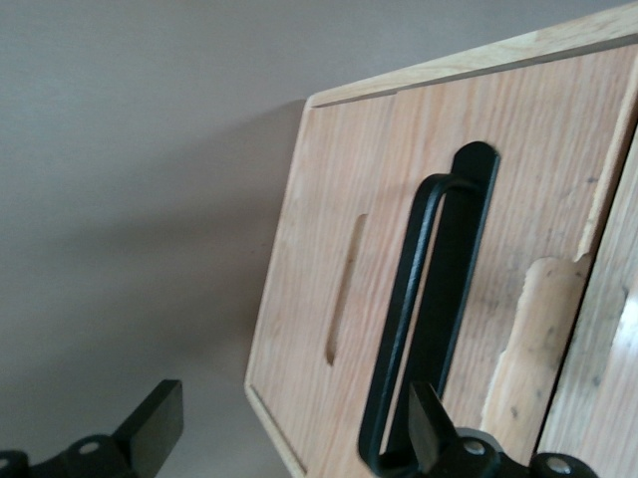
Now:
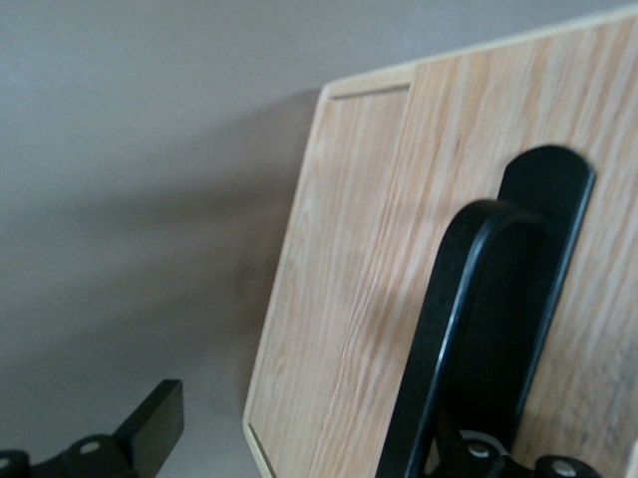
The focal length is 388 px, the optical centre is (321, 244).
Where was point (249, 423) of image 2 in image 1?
[251, 384]
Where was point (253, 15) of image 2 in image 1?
[250, 42]
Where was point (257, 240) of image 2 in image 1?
[255, 226]
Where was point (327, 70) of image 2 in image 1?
[311, 84]
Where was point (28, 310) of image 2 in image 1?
[70, 281]
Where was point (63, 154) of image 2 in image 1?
[100, 154]
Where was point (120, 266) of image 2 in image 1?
[143, 246]
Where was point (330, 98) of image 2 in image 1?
[313, 106]
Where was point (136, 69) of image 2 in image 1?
[157, 86]
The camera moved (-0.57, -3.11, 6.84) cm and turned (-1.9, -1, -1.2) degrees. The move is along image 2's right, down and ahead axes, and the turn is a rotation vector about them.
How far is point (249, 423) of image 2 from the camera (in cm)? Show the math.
Same point in image 1: (251, 384)
Lens distortion: small
With the camera's turn undone = (251, 384) rotated by (1.9, 1, 1.2) degrees = (256, 368)
Shift in y = 368 - 423 = -55 px
Pixels from centre = 368 - 244 = 124 px
Depth = (focal length * move down - pixels from centre * move ahead) / shift = (388 * (-3.11) - 124 * 6.84) / (-55) = (-1206.68 - 848.16) / (-55) = -2054.84 / (-55) = 37.4 cm
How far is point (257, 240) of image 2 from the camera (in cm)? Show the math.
Same point in image 1: (255, 226)
Lens distortion: small
With the camera's turn undone = (255, 226) rotated by (1.9, 1, 1.2) degrees = (262, 212)
Shift in y = 212 - 240 = -28 px
Pixels from centre = 212 - 244 = -32 px
Depth = (focal length * move down - pixels from centre * move ahead) / shift = (388 * (-3.11) - (-32) * 6.84) / (-28) = (-1206.68 - (-218.88)) / (-28) = -987.8 / (-28) = 35.3 cm
